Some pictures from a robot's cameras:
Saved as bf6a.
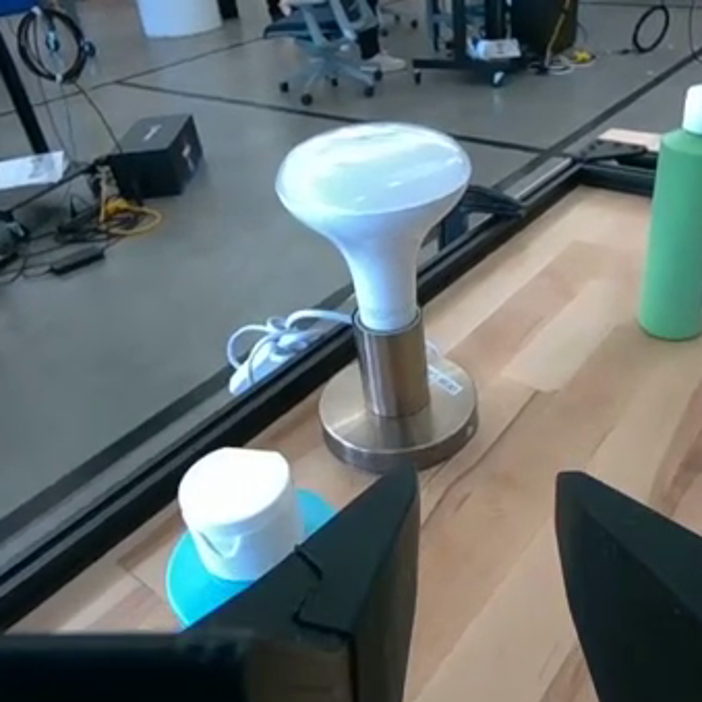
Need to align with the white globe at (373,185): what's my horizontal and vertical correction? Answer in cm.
3.5 to the left, 3.4 up
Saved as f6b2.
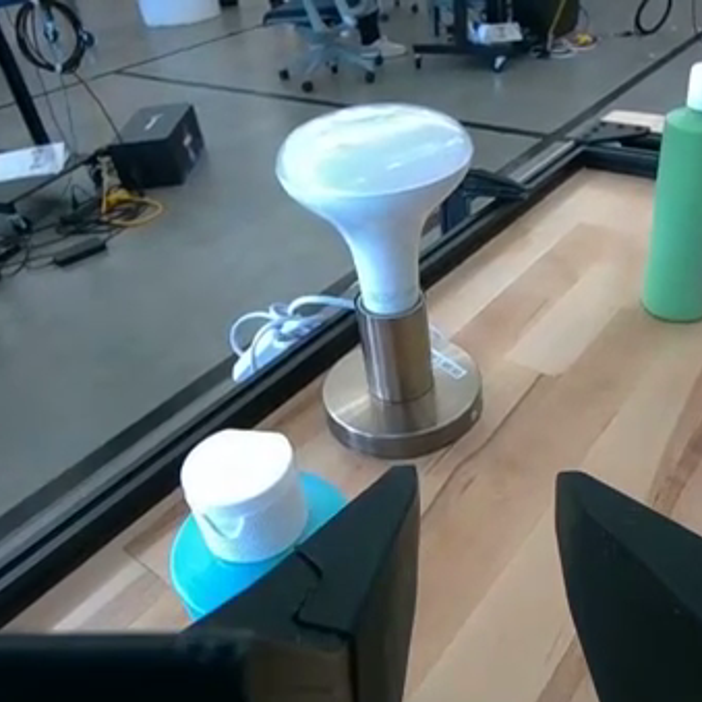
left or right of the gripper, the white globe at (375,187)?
left
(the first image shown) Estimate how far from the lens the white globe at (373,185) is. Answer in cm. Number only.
30.3
